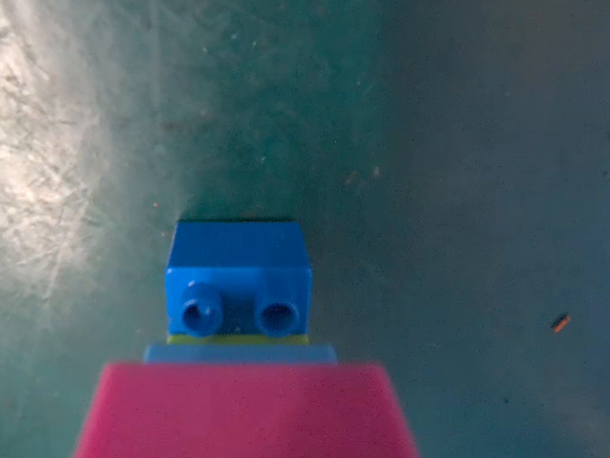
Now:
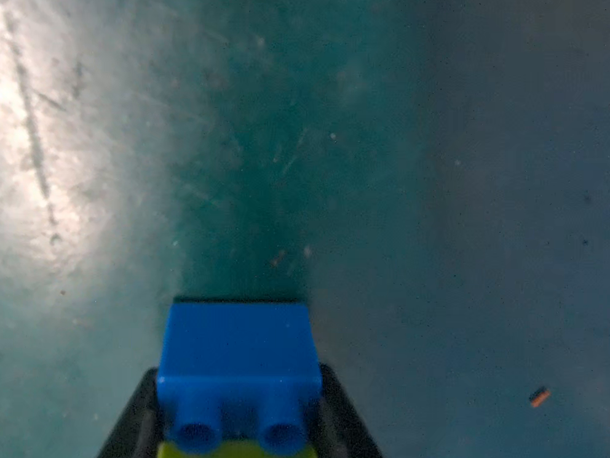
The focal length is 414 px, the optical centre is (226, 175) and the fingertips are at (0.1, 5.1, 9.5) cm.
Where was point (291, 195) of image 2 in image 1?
[367, 117]
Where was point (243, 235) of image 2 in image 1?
[322, 153]
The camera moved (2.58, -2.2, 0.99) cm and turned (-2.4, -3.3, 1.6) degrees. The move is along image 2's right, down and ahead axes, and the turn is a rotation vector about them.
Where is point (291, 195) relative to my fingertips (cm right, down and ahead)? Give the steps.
Same point in image 1: (367, 117)
Lens distortion: small
Without the rotation = (367, 117) rotated by (2.4, 3.3, -1.6) degrees = (393, 93)
Shift in x = 393 - 291 = 102 px
Pixels from centre = 393 - 226 = 167 px
Depth = (focal length · move right - pixels from centre · move ahead) / shift = (414 · 2.58 - 167 · 0.99) / 102 = (1068.12 - 165.33) / 102 = 902.79 / 102 = 8.9 cm
Right of the camera = (x - centre x) · depth / focal length = (291 - 226) · 8.9 / 414 = 1.4 cm
Down from the camera = (y - centre y) · depth / focal length = (195 - 175) · 8.9 / 414 = 0.4 cm
From the fingertips = (right, down, depth) - fingertips = (1.4, 0.4, 8.9) - (0.1, 5.1, 9.5) = (1.3, -4.7, -0.6) cm
Is that point where the fingertips would close? no
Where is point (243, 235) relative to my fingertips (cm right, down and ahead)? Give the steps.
Same point in image 1: (322, 153)
Lens distortion: small
Without the rotation = (322, 153) rotated by (2.4, 3.3, -1.6) degrees = (347, 132)
Shift in x = 347 - 243 = 104 px
Pixels from centre = 347 - 226 = 121 px
Depth = (focal length · move right - pixels from centre · move ahead) / shift = (414 · 2.58 - 121 · 0.99) / 104 = (1068.12 - 119.79) / 104 = 948.33 / 104 = 9.1 cm
Right of the camera = (x - centre x) · depth / focal length = (243 - 226) · 9.1 / 414 = 0.4 cm
Down from the camera = (y - centre y) · depth / focal length = (235 - 175) · 9.1 / 414 = 1.3 cm
From the fingertips = (right, down, depth) - fingertips = (0.4, 1.3, 9.1) - (0.1, 5.1, 9.5) = (0.3, -3.8, -0.4) cm
Is that point where the fingertips would close? no
